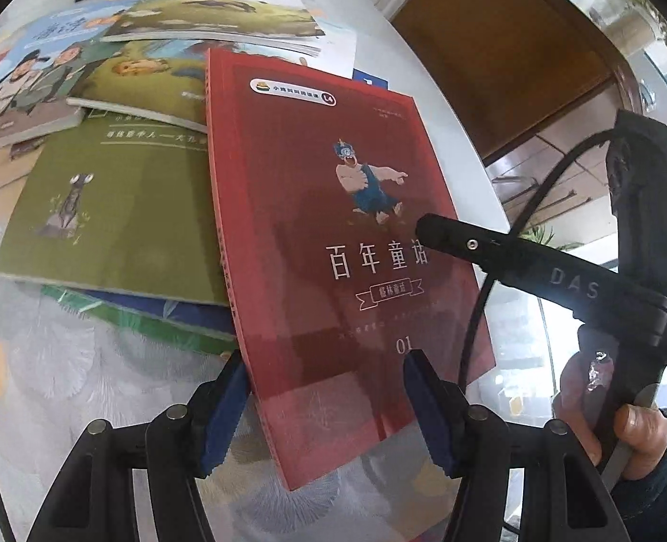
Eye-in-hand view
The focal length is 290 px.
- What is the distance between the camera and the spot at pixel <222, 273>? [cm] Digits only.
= 11.6
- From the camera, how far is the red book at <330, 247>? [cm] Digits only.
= 13.8
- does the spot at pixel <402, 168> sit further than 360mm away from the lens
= No
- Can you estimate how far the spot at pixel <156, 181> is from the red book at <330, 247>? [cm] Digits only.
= 8.8
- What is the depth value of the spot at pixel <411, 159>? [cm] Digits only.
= 18.8
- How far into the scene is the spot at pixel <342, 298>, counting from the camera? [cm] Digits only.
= 13.5
